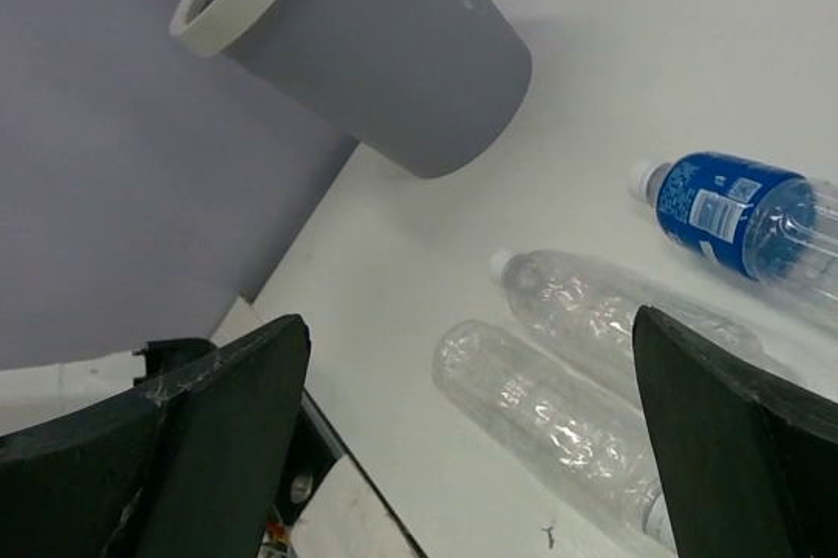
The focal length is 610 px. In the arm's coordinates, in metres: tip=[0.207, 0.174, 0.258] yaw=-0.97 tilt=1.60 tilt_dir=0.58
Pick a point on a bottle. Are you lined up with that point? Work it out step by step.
Bottle: pixel (583, 442)
Going straight down, the gripper lands at: (794, 540)
Offset right in the image ≈ -0.093 m
Offset up in the image ≈ 0.065 m
Image right, in the arm's axes = (cos(yaw), sin(yaw)) = (cos(-0.97), sin(-0.97)) = (0.565, -0.825)
Image up, in the arm's axes = (-sin(yaw), cos(yaw)) = (0.825, 0.565)
Move = offset right × image right + offset up × image up = -0.093 × (0.565, -0.825) + 0.065 × (0.825, 0.565) = (0.001, 0.113) m
Goal = tip + move = (0.207, 0.174) + (0.001, 0.113) = (0.208, 0.287) m
Length of the move = √(0.001² + 0.113²) = 0.113 m
Lined up (within 0.02 m)? 0.113 ≥ 0.02, so no
